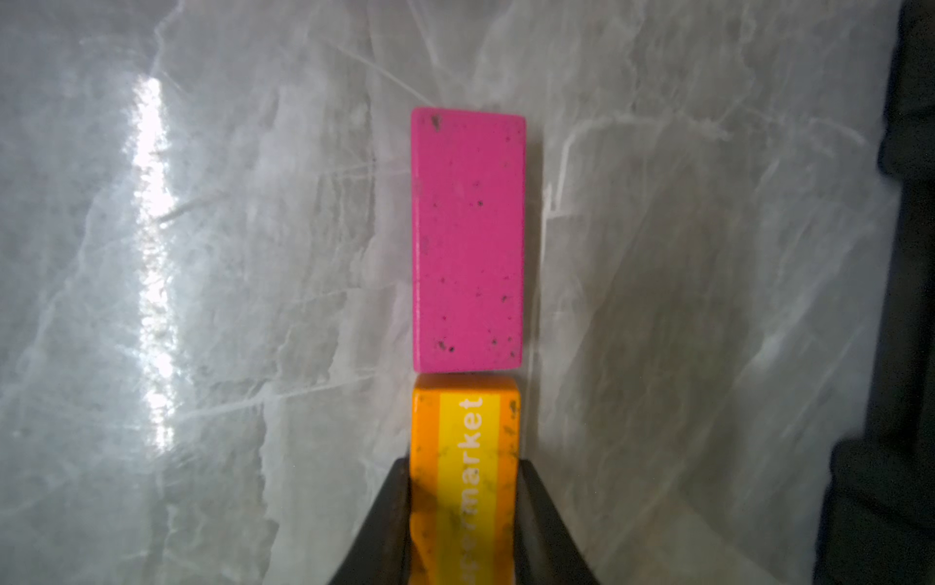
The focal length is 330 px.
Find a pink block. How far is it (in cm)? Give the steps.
Position in the image: (469, 147)
Edge pixels: (413, 240), (523, 240)
Span in pixels = 523 - 413 = 110 px
True span ≈ 2.7 cm
Distance = focal length * true span / span in pixels = 330 * 2.7 / 110 = 8.1 cm
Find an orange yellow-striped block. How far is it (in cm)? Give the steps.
Position in the image: (465, 407)
Edge pixels: (411, 478), (515, 481)
Span in pixels = sqrt((515 - 411)^2 + (481 - 478)^2) = 104 px
True span ≈ 2.7 cm
Distance = focal length * true span / span in pixels = 330 * 2.7 / 104 = 8.6 cm
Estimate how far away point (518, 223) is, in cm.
8.1
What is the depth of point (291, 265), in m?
0.088
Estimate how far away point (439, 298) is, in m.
0.080
